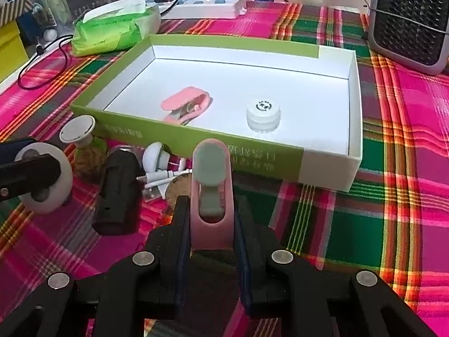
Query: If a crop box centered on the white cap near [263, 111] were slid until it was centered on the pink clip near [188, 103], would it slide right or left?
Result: left
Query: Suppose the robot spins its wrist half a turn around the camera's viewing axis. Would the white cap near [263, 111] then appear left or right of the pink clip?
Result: left
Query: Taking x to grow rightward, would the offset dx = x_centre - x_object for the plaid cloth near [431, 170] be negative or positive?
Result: negative
